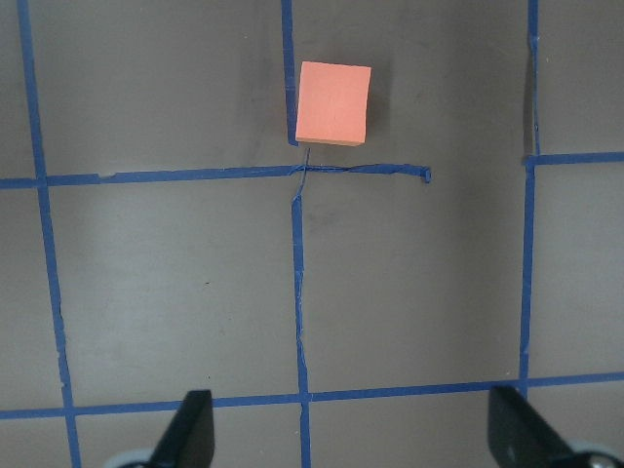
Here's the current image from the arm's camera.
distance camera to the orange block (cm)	37.9
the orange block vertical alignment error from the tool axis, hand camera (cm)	up by 15.6
